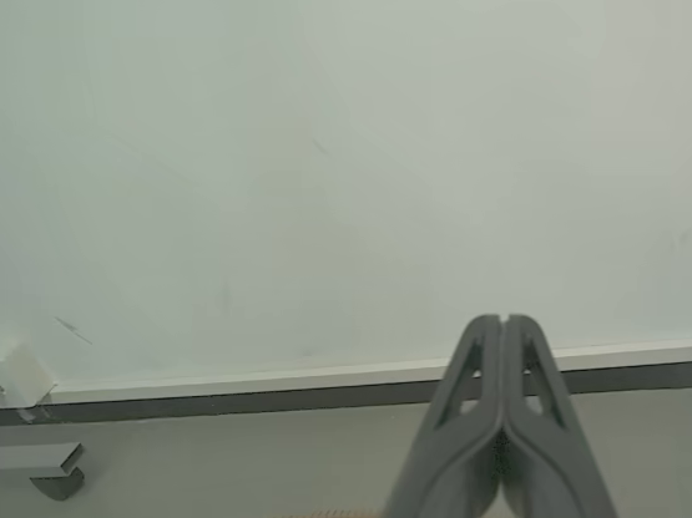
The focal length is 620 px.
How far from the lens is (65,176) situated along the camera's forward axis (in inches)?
31.99

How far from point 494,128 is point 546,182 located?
0.246ft

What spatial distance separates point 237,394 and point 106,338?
197 millimetres

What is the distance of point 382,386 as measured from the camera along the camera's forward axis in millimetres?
817

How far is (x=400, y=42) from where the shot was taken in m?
0.58

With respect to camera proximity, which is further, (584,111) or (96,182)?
(96,182)

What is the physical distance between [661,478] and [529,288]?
0.25 meters

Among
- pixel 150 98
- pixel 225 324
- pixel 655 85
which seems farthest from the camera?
pixel 225 324

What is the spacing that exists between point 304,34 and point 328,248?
23.4 centimetres

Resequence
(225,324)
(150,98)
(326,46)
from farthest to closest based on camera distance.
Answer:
1. (225,324)
2. (150,98)
3. (326,46)

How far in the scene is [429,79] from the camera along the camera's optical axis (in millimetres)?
584

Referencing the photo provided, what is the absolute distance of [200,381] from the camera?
36.57 inches

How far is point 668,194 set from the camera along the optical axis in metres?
0.55

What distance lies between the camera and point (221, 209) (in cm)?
75.8

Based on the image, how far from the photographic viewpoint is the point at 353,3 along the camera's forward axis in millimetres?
577

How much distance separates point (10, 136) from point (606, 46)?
2.194 feet

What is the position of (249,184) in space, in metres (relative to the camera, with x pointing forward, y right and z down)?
(0.724, -0.102, -0.080)

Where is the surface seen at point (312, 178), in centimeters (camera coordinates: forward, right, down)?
(69.1, -3.4, -8.5)

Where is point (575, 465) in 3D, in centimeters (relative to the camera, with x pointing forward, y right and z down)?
(6.9, 2.7, 2.5)

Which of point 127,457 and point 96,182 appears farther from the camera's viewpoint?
point 127,457

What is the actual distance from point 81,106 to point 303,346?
1.196ft

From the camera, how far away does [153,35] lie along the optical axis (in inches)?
26.42
